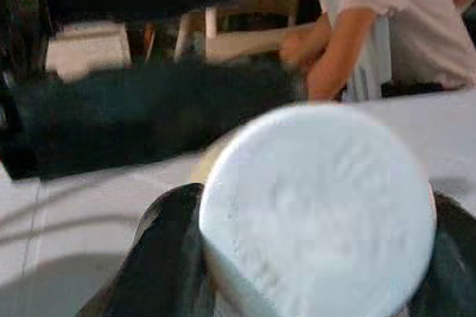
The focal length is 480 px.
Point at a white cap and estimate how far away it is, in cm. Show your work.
Pixel: (315, 220)
Opposite edges: (198, 223), (436, 223)
Size in the image = 436 − 198 = 238 px
Physical size ≈ 3.9 cm
Depth = focal length × physical size ÷ size in the image = 480 × 3.9 ÷ 238 = 7.9 cm
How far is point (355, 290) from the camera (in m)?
0.077
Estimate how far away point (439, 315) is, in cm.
7.4
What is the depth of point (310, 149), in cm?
8.0
